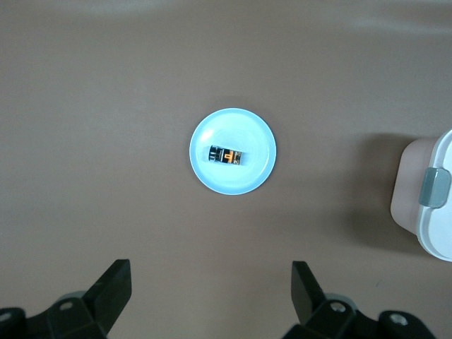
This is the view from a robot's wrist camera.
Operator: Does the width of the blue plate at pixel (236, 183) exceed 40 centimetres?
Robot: no
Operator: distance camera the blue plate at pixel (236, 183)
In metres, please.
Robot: 0.608 metres
